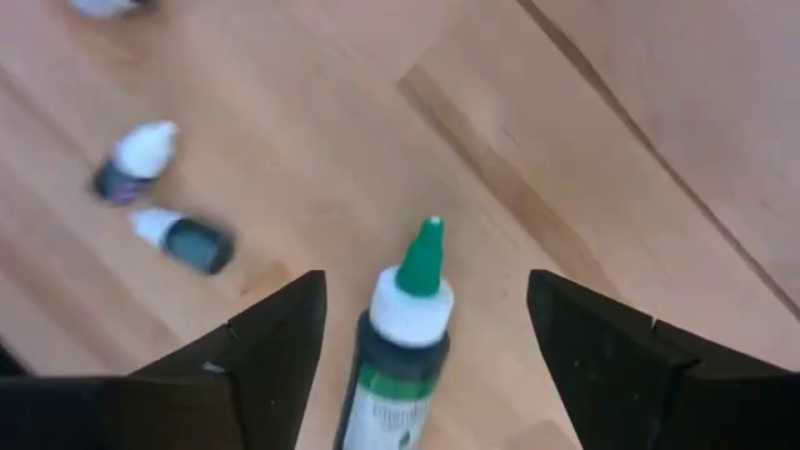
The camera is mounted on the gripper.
Input: gripper axis vs the green-tipped bottle seen at (401,339): inside 10 mm? Return a boolean.
Output: False
Input: Would a 31 mm advance of the TCP along its approach vector fall short of the green-tipped bottle seen at (401,339)? Return a boolean.
Output: False
